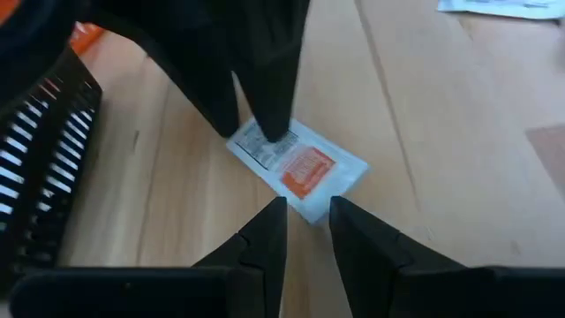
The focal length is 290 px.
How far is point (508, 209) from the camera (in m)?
0.090
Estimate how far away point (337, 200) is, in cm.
10.2
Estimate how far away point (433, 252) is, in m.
0.064
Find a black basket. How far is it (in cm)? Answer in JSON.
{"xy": [48, 118], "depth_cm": 13.8}
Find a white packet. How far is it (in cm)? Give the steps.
Pixel: (306, 168)
Edge pixels: (270, 185), (317, 134)
Size in the image = sqrt((317 - 270)^2 + (185 - 134)^2) = 69 px
Real size ≈ 3.0 cm
Depth = focal length * real size / size in the image = 290 * 3.0 / 69 = 12.6 cm
